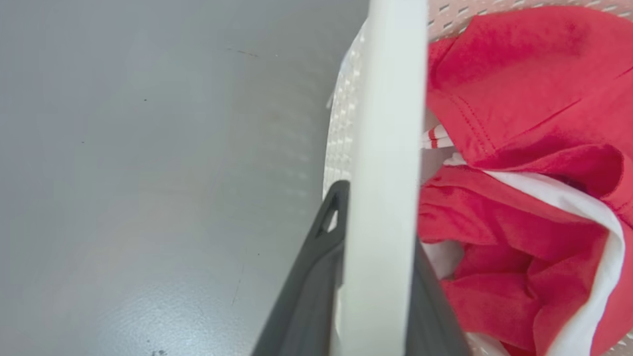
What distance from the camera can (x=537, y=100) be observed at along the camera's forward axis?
0.441 feet

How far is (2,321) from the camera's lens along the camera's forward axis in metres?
0.18

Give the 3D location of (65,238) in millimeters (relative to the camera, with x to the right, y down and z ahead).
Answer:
(-135, 33, 185)

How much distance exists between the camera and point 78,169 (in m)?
0.18

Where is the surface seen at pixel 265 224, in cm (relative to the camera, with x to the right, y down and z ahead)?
(-3.2, 2.9, 21.0)

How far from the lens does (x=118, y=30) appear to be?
0.596 ft

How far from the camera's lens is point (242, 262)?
210mm

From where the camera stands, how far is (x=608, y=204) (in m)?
0.13

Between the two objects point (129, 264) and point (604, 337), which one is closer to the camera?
point (604, 337)

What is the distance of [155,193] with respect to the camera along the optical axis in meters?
0.20

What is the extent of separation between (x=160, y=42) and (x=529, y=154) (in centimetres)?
20.2

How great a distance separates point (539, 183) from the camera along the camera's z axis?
0.424ft

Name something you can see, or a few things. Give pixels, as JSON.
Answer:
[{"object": "white handle", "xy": [390, 77]}]

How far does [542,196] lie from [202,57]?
7.53 inches

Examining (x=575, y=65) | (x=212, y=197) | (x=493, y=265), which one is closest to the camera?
(x=575, y=65)

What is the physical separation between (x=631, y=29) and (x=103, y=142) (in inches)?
10.74

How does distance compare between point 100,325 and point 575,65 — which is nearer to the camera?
point 575,65

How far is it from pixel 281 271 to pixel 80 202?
11.9 centimetres
